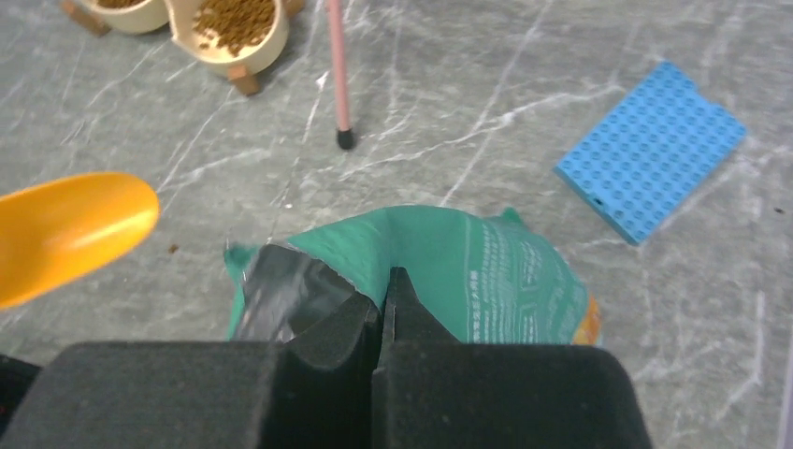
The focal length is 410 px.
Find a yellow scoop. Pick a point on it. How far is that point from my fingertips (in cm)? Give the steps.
Where the fingertips would meet: pixel (388, 273), depth ≈ 14.9 cm
Yellow scoop: pixel (75, 220), depth ≈ 25.5 cm
Ahead = object depth - fingertip depth = 25.5 - 14.9 = 10.6 cm
Right of the fingertips ≈ -20.3 cm
Down from the fingertips ≈ -2.0 cm
Distance = sqrt(ahead^2 + right^2 + down^2) = sqrt(10.6^2 + (-20.3)^2 + (-2.0)^2) = 23.0 cm
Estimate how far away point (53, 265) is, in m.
0.248
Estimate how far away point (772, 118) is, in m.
0.488
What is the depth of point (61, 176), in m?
0.492
